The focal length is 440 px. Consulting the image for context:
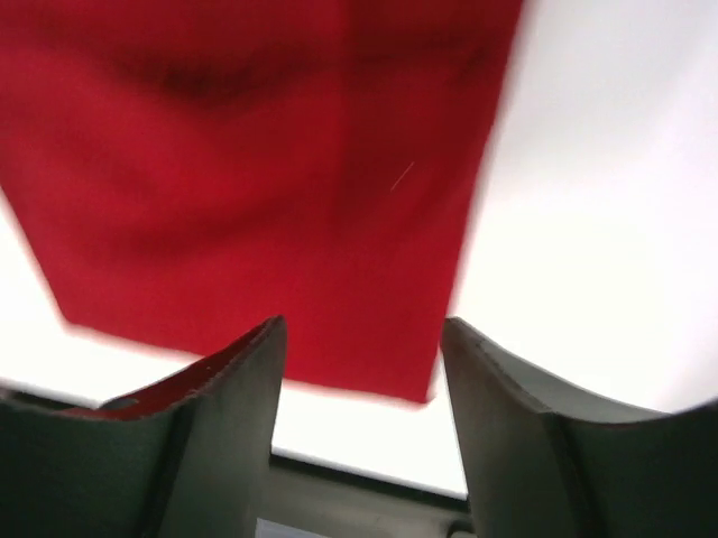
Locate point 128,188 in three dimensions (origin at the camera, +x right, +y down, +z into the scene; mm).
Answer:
(-123, -41, 231)

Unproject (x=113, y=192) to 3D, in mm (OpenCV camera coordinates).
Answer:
(-133, -40, 236)

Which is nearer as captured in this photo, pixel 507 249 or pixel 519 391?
pixel 519 391

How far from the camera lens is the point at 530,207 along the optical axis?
0.208 meters

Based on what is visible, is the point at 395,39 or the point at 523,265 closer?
the point at 395,39

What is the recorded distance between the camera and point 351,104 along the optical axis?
17.9 centimetres

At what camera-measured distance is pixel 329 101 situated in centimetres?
18.1

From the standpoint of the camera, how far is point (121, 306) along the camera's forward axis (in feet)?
0.942

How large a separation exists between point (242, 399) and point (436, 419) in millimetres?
250

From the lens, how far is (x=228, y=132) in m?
0.196

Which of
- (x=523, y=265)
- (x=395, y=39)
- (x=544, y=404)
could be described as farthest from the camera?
(x=523, y=265)

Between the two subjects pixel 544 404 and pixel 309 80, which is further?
pixel 309 80

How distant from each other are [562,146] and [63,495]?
0.200 metres

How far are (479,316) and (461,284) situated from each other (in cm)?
2.6

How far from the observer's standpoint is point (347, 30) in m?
0.165

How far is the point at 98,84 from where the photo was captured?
7.81 inches

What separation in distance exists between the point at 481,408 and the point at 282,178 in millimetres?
144

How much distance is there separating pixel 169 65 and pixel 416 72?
10.3 centimetres

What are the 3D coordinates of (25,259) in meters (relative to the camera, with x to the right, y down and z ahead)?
(-0.236, -0.005, 0.307)

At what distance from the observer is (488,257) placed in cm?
22.9

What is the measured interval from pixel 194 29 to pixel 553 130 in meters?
0.152

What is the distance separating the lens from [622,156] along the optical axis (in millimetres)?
186

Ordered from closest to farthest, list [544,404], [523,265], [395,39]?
[544,404] → [395,39] → [523,265]
